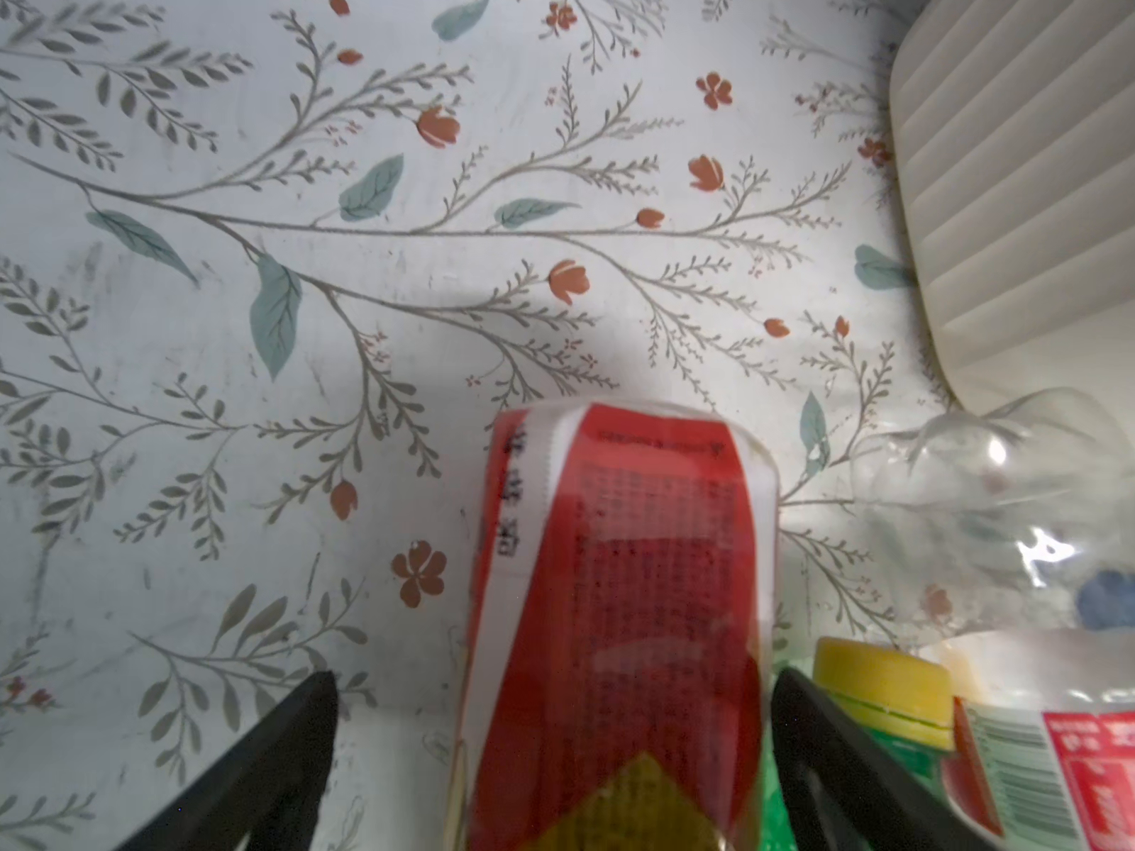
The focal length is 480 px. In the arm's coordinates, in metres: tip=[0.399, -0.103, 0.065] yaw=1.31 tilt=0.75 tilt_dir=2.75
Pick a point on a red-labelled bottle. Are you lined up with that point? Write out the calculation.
Red-labelled bottle: pixel (623, 589)
Spot straight below the gripper: (526, 658)
Gap right in the picture ≈ 0.010 m
Gap up in the picture ≈ 0.020 m
Picture right, in the arm's axes = (cos(yaw), sin(yaw)) = (cos(1.31), sin(1.31)) = (0.258, 0.966)
Picture up, in the arm's axes = (-sin(yaw), cos(yaw)) = (-0.966, 0.258)
Move = gap right × picture right + gap up × picture up = 0.010 × (0.258, 0.966) + 0.020 × (-0.966, 0.258) = (-0.017, 0.015) m
Goal = tip + move = (0.399, -0.103) + (-0.017, 0.015) = (0.382, -0.088) m
Length of the move = √((-0.017)² + 0.015²) = 0.023 m
Lined up (within 0.02 m)? 0.023 ≥ 0.02, so no
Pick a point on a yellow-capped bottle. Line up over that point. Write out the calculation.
Yellow-capped bottle: pixel (879, 685)
Spot straight below the gripper: (526, 658)
Gap right in the picture ≈ 0.080 m
Gap up in the picture ≈ -0.001 m
Picture right, in the arm's axes = (cos(yaw), sin(yaw)) = (cos(1.31), sin(1.31)) = (0.258, 0.966)
Picture up, in the arm's axes = (-sin(yaw), cos(yaw)) = (-0.966, 0.258)
Move = gap right × picture right + gap up × picture up = 0.080 × (0.258, 0.966) + (-0.001) × (-0.966, 0.258) = (0.022, 0.077) m
Goal = tip + move = (0.399, -0.103) + (0.022, 0.077) = (0.421, -0.026) m
Length of the move = √(0.022² + 0.077²) = 0.080 m
Lined up before moving (within 0.02 m)? 0.080 ≥ 0.02, so no
